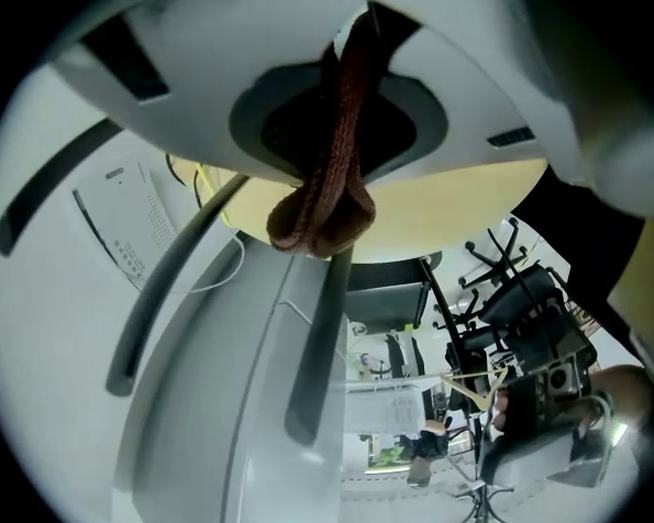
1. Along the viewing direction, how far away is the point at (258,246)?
around 857 millimeters
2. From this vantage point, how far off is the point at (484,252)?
around 958 millimeters
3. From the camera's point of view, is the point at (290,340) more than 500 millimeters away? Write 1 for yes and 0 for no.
0
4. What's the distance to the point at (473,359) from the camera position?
around 1103 millimeters
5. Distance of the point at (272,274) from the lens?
around 564 millimeters
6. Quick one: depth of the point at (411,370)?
around 830 millimeters
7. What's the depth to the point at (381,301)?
around 691 millimeters
